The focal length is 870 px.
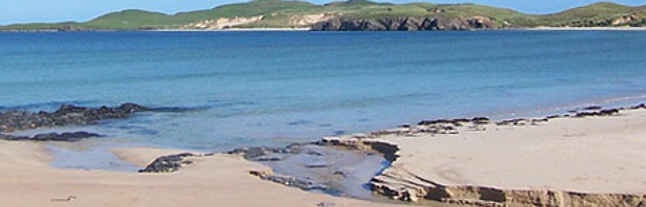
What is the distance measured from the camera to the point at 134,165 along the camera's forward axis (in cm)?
1842

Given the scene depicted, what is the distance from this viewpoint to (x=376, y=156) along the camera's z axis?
62.7ft

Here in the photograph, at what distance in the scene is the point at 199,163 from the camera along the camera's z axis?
1783 cm

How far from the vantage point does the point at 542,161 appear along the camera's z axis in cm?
1648

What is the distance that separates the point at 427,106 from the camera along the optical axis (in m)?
31.9

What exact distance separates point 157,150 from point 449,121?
8.77m

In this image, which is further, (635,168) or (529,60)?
(529,60)

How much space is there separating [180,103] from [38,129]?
9268mm

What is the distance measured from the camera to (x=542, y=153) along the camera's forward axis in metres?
17.5

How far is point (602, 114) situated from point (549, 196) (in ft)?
44.7

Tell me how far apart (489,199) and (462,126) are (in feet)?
32.5

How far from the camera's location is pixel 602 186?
46.2 ft

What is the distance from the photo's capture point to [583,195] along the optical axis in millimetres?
13503

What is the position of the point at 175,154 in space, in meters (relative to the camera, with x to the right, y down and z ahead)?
(-3.33, 1.17, 19.45)

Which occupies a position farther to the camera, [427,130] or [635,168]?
[427,130]

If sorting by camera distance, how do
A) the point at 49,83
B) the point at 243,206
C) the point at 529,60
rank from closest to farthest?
1. the point at 243,206
2. the point at 49,83
3. the point at 529,60

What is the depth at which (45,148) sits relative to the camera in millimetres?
21423

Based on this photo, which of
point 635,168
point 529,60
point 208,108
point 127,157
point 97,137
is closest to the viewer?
point 635,168

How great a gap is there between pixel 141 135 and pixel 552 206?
527 inches

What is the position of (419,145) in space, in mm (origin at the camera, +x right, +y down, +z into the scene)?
(2019, 887, 19331)

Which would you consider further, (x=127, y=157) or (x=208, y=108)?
(x=208, y=108)

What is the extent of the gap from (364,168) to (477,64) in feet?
151

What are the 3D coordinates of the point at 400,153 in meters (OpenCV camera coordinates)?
(1.52, 1.00, 18.19)
